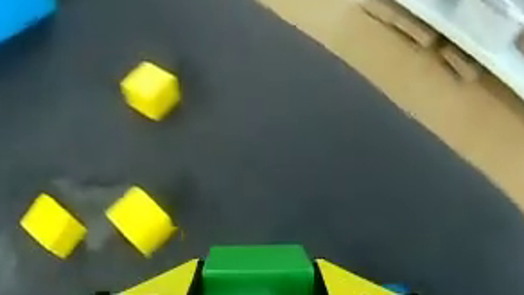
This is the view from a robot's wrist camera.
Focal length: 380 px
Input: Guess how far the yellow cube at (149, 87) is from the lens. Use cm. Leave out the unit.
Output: 29.0
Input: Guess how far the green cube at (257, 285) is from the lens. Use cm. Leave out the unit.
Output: 10.4
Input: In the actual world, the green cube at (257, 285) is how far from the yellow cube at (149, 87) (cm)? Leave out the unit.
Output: 22.2
